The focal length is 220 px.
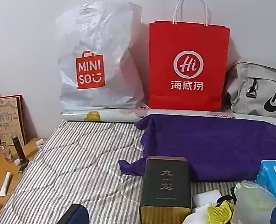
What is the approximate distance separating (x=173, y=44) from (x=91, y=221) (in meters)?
0.487

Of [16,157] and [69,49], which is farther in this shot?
[16,157]

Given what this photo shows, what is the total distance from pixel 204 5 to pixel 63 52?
0.462 meters

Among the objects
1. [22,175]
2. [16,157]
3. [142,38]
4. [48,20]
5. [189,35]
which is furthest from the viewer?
[16,157]

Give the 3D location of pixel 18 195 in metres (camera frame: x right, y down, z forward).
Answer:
(-0.273, 0.166, 0.402)

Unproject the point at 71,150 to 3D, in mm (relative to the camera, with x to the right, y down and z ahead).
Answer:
(-172, 92, 533)

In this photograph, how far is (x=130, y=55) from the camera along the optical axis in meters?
0.622

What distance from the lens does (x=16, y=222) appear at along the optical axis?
1.107 ft

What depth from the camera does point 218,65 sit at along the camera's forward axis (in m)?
0.598

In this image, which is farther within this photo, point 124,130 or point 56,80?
point 56,80

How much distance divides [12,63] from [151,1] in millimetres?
590

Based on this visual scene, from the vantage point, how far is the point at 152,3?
648mm

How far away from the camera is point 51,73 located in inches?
31.21

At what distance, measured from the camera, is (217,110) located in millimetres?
667

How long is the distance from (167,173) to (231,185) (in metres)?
0.154

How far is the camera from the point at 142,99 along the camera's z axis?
2.274ft

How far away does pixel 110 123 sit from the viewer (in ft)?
2.094

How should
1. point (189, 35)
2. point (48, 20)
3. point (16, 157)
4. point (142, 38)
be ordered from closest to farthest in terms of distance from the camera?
point (189, 35)
point (142, 38)
point (48, 20)
point (16, 157)

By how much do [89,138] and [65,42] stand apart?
289 millimetres

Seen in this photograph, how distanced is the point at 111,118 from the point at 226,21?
48.4cm

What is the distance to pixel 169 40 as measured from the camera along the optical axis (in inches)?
23.12

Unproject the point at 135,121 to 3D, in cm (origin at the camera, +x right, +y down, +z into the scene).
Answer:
(-0.8, 2.7, 62.0)
